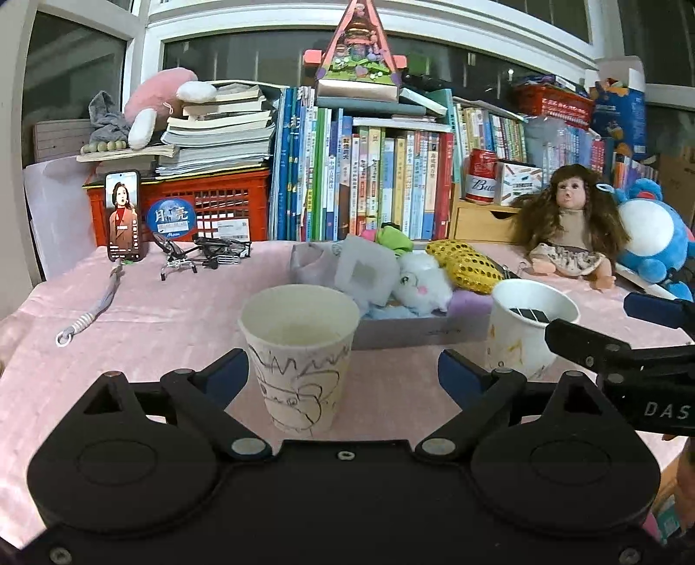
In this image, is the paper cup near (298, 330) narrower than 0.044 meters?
Nope.
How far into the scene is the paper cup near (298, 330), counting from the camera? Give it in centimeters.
Roughly 22.1 centimeters.
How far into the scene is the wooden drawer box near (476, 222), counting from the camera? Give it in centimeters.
Close to 64.2 centimeters.
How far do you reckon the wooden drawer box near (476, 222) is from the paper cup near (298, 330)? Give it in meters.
Around 0.542 meters, point to point.
